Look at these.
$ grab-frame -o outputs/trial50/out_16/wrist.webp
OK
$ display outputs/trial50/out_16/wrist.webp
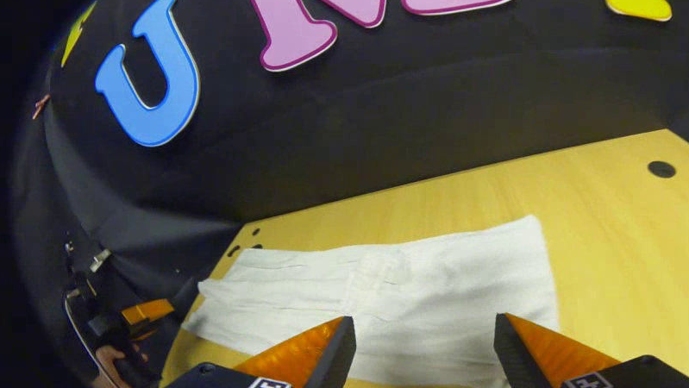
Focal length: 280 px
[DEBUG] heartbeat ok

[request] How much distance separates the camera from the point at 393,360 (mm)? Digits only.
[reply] 257
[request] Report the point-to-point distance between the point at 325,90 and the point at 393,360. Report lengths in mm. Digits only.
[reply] 427
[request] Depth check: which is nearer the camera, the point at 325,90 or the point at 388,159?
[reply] point at 325,90
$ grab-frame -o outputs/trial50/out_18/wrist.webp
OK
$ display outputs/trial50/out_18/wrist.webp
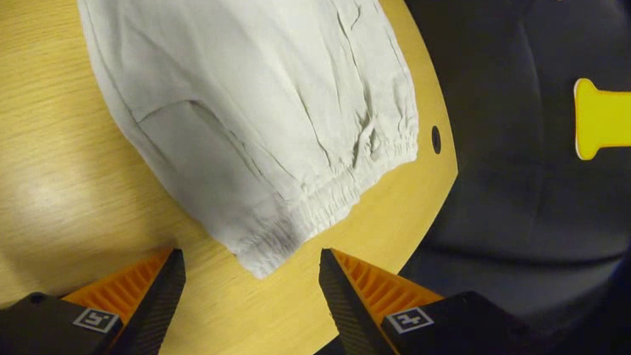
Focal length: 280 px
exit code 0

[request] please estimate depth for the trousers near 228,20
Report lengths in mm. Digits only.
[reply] 144
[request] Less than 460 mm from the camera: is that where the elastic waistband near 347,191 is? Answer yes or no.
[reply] yes
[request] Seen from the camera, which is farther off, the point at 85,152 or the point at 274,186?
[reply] point at 274,186
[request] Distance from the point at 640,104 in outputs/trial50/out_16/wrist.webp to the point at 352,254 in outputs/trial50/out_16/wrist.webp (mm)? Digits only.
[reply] 634
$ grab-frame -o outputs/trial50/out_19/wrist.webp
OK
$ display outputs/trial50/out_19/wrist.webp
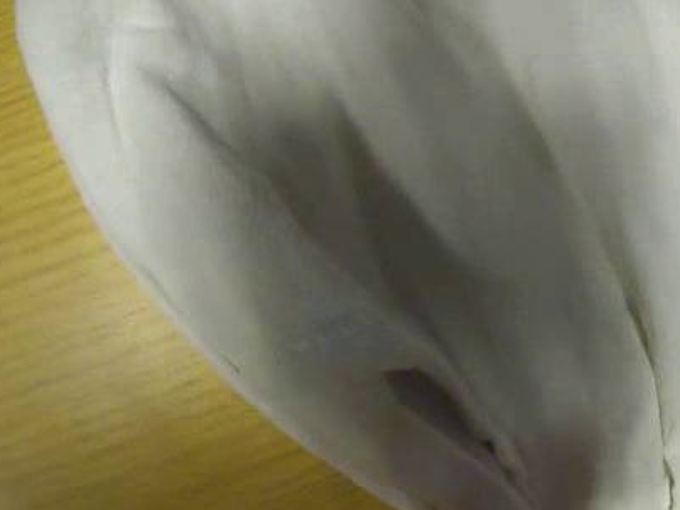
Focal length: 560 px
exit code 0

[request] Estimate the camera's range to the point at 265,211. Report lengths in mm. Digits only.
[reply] 103
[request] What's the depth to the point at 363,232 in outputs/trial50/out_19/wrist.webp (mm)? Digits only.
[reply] 108
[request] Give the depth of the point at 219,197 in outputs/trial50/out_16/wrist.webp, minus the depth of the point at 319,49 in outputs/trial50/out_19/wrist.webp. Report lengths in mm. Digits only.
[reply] 549
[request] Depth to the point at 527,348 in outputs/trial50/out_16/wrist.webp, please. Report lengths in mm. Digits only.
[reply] 83
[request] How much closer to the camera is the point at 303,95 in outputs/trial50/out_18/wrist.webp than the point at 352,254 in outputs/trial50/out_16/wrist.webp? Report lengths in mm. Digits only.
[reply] 274
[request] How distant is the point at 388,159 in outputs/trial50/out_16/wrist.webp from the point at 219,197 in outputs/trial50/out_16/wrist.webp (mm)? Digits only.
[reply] 439
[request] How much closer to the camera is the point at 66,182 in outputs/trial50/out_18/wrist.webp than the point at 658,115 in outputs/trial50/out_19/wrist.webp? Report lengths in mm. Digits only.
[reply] 34
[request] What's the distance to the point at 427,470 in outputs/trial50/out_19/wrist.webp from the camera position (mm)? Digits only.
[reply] 103
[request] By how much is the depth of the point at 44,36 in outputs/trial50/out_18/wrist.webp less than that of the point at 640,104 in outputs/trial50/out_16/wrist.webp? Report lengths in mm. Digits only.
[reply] 188
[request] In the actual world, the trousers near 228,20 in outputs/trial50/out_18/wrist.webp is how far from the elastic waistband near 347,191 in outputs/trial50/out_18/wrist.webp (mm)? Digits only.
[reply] 171
